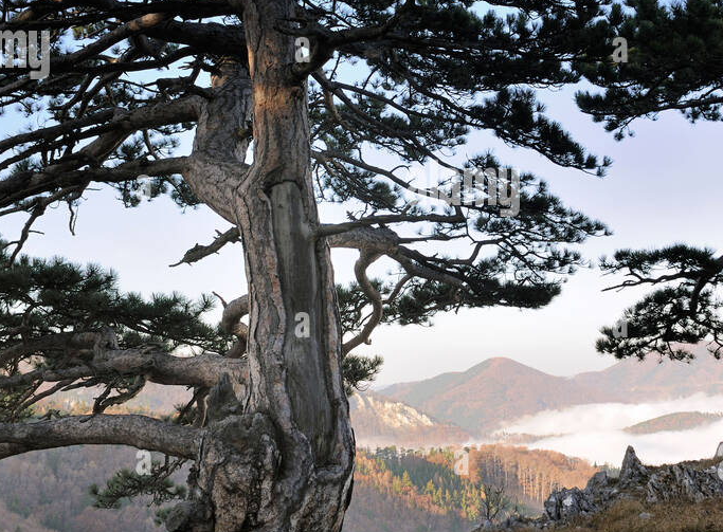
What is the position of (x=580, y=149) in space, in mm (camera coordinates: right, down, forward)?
(2966, -1578, 10599)

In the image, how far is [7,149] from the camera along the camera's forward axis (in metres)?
11.5

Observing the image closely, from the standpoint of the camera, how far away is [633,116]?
1226 centimetres

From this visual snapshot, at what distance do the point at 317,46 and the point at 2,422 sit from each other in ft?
22.7

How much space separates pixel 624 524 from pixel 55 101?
10.3 m

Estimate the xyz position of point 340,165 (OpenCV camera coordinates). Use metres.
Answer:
(-0.35, -1.80, 14.46)

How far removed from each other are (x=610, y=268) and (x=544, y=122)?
341cm

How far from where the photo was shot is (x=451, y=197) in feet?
37.0

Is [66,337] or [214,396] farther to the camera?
[66,337]

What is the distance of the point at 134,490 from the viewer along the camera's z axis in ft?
49.4

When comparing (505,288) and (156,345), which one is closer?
(505,288)

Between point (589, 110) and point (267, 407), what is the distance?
6.33 meters

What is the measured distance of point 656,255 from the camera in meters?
12.8

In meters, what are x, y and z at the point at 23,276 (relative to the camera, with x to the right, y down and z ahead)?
(-4.82, 0.13, 12.39)

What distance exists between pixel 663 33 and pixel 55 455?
7034 centimetres

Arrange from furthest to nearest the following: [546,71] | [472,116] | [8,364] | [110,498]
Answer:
[110,498] > [8,364] > [472,116] > [546,71]

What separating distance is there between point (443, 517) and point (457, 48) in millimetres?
74403

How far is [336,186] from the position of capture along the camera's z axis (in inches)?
598

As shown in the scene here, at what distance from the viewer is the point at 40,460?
70.6 m

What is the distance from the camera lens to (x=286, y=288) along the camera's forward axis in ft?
34.1

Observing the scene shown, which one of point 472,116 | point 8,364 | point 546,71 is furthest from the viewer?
point 8,364

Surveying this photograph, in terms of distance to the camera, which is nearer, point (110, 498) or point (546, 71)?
point (546, 71)

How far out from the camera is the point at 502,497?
377 inches
